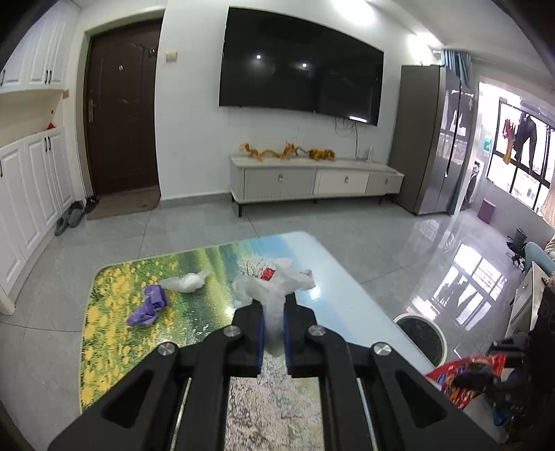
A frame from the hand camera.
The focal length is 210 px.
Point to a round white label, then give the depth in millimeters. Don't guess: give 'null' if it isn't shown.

null

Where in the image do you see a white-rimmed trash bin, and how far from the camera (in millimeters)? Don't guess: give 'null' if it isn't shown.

(x=421, y=338), 569 mm

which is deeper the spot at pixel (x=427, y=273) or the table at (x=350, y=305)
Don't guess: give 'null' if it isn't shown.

the spot at pixel (x=427, y=273)

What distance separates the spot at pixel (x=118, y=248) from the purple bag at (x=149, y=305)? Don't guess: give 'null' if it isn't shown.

roughly 1170 mm

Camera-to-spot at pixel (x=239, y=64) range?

roughly 1169 mm

